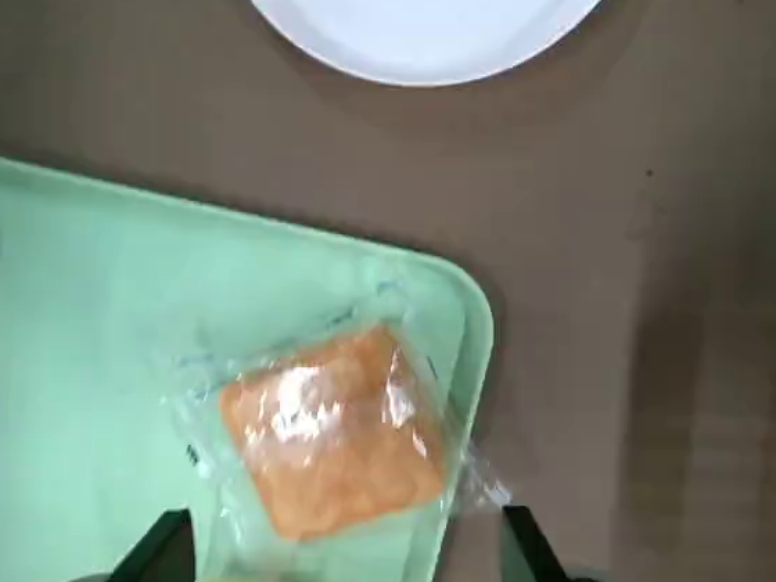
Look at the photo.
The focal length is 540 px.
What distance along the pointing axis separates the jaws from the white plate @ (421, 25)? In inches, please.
Roughly 3.9 in.

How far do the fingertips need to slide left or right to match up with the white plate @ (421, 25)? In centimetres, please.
I'd say 2.6 cm to the right.

